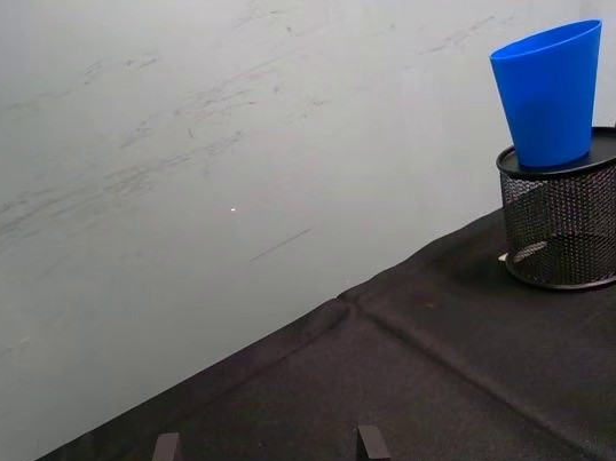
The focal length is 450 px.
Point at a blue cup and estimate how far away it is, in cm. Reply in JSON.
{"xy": [550, 93], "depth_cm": 29.0}
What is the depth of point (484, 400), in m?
0.28
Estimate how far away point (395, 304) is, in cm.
39.8
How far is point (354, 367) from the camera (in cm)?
35.1
